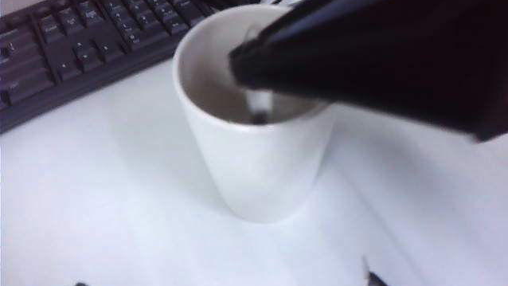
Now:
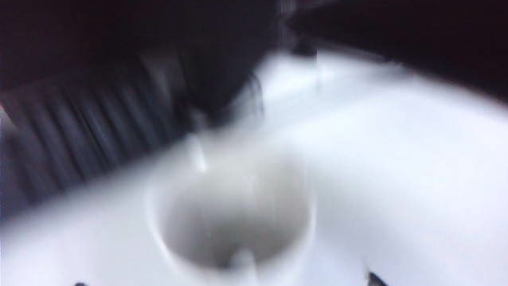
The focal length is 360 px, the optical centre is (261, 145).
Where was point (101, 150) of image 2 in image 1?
[121, 35]
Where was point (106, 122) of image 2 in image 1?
[124, 6]
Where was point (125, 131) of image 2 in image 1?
[144, 15]
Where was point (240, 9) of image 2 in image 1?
out of view
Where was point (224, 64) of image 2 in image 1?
out of view
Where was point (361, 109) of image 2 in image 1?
out of view
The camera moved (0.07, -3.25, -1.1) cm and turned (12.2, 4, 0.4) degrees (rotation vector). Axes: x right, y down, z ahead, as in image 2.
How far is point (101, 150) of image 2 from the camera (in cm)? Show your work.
Same point in image 1: (121, 35)
Lens distortion: small
Without the rotation = (121, 35) rotated by (-12.2, -4, -0.4) degrees = (97, 114)
Parallax in y = 114 − 150 = -36 px
Pixels from centre = 114 − 145 = -31 px
Depth = (focal length × move down − pixels from centre × move ahead) ÷ parallax = (360 × (-3.25) − (-31) × (-1.1)) ÷ (-36) = (-1170 − 34.1) ÷ (-36) = -1204.1 ÷ (-36) = 33.4 cm
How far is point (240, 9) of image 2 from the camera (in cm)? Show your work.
Same point in image 1: out of view, so can't triangulate
Depth by eye ≈ 34.1 cm
